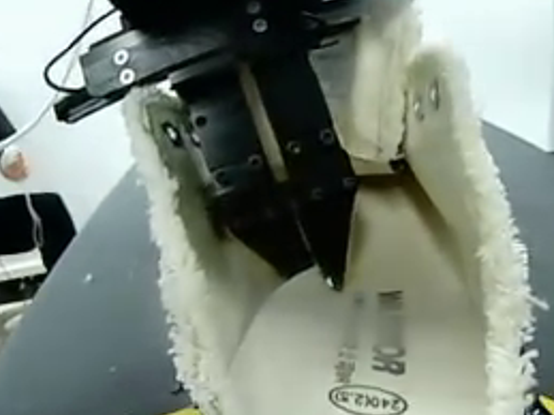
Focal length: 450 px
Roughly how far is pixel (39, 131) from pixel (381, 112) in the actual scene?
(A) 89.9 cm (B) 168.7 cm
(B) 168.7 cm

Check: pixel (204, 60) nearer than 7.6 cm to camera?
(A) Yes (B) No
(B) No

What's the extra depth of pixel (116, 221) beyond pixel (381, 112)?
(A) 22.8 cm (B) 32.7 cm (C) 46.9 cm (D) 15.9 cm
(D) 15.9 cm

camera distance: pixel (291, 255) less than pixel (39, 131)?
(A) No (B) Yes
(B) Yes

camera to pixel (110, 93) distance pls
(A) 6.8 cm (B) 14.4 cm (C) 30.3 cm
(B) 14.4 cm

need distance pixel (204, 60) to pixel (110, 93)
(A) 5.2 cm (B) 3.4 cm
(B) 3.4 cm

